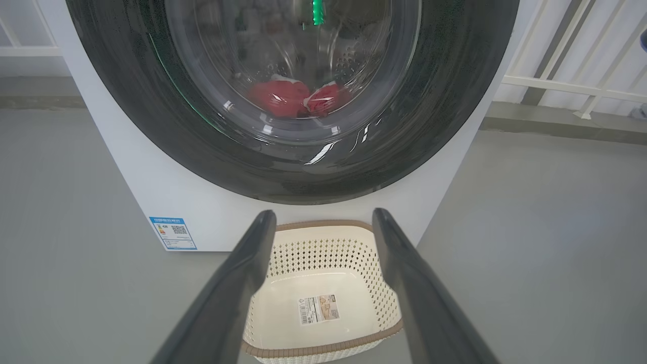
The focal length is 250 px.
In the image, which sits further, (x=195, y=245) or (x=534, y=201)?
(x=534, y=201)

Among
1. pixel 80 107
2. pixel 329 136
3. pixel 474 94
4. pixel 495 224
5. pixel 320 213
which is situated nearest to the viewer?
pixel 474 94

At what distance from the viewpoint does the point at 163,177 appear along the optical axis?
419 mm

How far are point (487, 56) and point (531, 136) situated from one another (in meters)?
1.166

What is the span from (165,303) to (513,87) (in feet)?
5.508

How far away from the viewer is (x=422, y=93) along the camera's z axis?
30.2 cm

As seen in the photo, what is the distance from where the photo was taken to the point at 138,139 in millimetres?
369

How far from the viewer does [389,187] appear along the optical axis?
0.450 m

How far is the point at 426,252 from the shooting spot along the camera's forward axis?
2.001 ft

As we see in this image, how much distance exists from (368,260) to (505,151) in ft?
2.868

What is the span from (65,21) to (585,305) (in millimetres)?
1042

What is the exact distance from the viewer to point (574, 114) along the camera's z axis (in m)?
1.190

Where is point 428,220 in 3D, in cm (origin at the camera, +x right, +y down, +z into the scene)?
(22.4, 9.1, 51.5)

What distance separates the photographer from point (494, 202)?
76.4cm

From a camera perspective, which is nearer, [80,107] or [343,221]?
[343,221]

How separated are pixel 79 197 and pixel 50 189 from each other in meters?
0.117

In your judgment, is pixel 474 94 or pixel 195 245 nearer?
pixel 474 94

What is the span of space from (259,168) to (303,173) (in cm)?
6.6

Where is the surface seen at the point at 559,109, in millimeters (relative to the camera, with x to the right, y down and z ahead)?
(1236, -356, 1219)

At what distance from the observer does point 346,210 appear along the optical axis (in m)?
0.487

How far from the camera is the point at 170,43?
0.965 feet

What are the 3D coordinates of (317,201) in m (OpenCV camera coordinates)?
(-0.008, 0.040, 0.403)

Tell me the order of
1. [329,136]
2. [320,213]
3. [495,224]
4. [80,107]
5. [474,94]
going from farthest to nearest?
[80,107] > [495,224] > [320,213] > [329,136] > [474,94]
